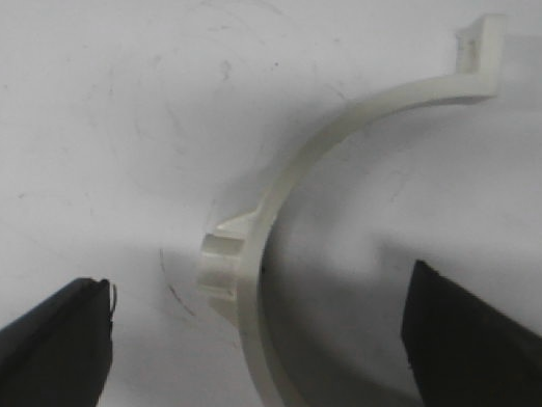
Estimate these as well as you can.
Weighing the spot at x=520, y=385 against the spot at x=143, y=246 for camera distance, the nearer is the spot at x=520, y=385.
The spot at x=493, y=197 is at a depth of 152 millimeters.
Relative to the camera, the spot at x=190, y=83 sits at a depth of 155 millimeters.
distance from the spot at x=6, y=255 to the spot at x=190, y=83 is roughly 81 millimeters
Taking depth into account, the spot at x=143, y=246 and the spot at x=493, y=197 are 107 millimeters apart.
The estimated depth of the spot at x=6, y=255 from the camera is 162 millimeters.
